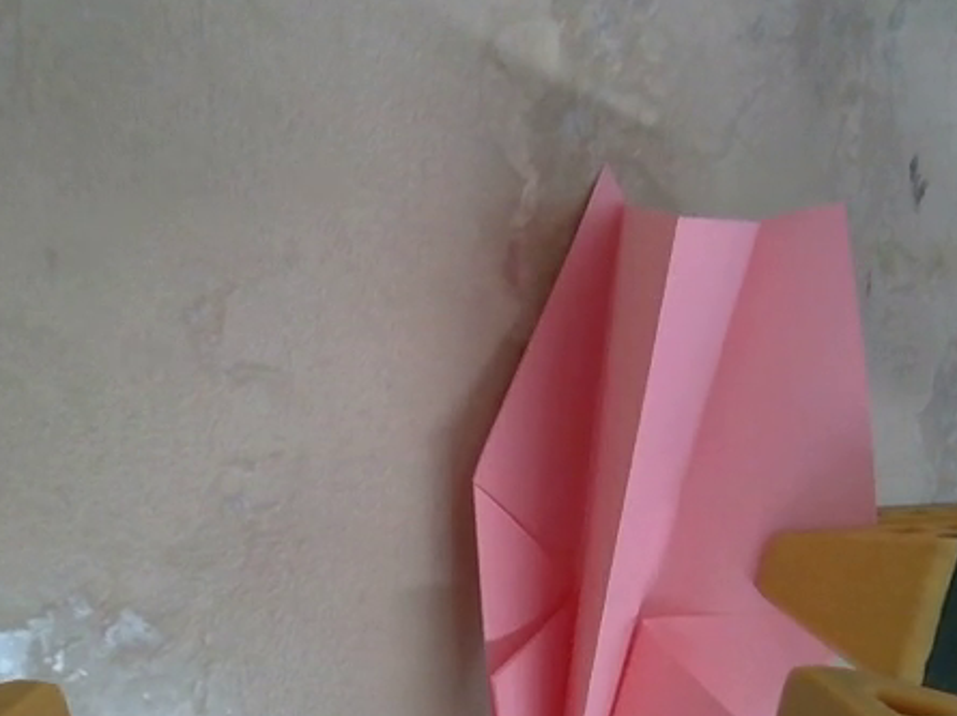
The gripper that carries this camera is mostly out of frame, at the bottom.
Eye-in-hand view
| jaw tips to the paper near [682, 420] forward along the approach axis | 0.11 meters. |
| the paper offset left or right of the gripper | 0.06 meters to the right. |
